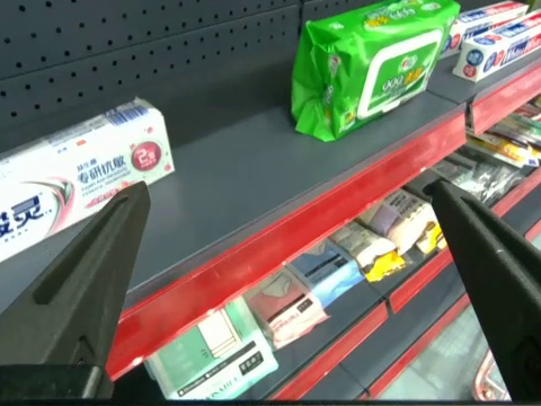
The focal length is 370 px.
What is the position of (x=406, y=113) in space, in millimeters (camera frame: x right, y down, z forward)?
(159, -104, 430)

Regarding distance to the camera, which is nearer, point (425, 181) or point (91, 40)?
point (91, 40)

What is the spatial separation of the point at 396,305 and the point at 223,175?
0.56m

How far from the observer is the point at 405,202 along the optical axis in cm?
81.6

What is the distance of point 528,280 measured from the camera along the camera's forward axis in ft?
0.29

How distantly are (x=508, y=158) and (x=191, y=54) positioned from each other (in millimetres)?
935

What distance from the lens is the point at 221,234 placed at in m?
0.29

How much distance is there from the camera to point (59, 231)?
301mm

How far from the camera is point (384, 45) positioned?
343mm

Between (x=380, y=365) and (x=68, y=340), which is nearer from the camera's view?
(x=68, y=340)

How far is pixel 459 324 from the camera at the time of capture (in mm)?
1241

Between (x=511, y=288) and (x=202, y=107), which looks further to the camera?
(x=202, y=107)

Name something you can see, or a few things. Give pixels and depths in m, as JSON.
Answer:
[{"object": "shelf", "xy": [244, 148], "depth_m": 0.382}, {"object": "pink-and-white toothpaste box", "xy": [42, 192], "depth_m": 0.277}, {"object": "green wipes pack", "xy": [367, 63], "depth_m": 0.340}]

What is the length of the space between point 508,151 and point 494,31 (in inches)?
26.09

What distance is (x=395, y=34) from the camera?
347mm

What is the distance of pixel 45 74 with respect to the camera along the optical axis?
42.5cm

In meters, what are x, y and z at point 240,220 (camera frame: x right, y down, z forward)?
(-0.025, 0.015, 0.303)
